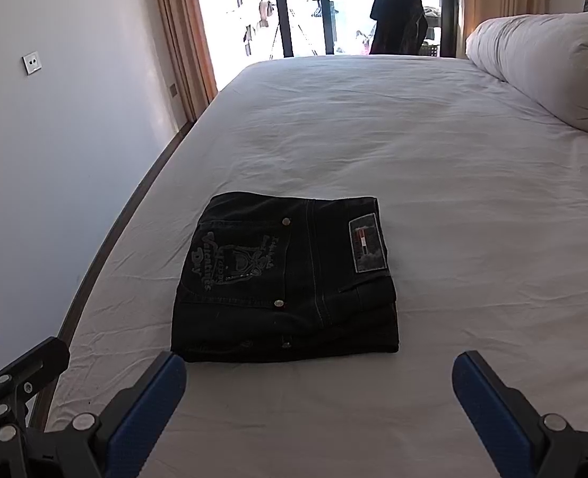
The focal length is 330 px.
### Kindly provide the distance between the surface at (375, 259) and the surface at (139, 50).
The surface at (375, 259) and the surface at (139, 50) are 222.4 cm apart.

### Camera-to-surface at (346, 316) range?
The distance from the camera to the surface at (346, 316) is 30.7 cm.

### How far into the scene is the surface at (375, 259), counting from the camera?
The range from the camera to the surface at (375, 259) is 35.2 cm.

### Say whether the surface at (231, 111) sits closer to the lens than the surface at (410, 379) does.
no

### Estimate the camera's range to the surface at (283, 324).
The distance from the camera to the surface at (283, 324) is 30.4 cm.

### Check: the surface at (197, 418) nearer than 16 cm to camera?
no

